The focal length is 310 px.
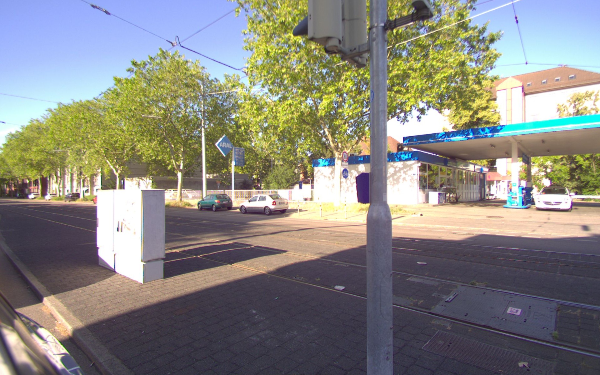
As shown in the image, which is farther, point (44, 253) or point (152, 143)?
point (152, 143)

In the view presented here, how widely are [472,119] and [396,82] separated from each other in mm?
55710

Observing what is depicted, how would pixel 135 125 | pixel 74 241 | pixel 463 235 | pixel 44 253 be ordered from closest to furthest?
pixel 44 253
pixel 74 241
pixel 463 235
pixel 135 125

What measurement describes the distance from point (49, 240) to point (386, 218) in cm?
1445

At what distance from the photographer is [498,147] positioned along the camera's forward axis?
24.9m

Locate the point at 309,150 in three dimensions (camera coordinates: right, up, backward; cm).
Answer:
(262, 653, -5816)

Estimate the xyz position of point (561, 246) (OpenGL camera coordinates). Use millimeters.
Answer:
(6525, -1438, -7657)

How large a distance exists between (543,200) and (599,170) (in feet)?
86.7

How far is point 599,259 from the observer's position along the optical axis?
5965 millimetres

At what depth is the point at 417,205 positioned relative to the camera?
72.0ft

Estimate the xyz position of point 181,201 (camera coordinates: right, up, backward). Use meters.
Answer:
(-11.81, -1.48, -32.28)

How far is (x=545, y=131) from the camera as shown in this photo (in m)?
17.7

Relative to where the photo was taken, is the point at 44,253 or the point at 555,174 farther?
the point at 555,174

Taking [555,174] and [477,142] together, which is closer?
[477,142]

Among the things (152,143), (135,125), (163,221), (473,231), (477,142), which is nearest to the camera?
(163,221)

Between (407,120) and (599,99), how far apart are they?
1553 inches

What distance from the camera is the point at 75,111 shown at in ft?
137

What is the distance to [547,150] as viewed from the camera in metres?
26.3

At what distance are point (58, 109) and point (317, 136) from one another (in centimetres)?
4821

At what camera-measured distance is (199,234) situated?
1027 centimetres

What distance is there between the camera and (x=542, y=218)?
15.2m

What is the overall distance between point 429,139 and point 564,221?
9747 mm

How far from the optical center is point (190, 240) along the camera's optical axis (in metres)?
9.13
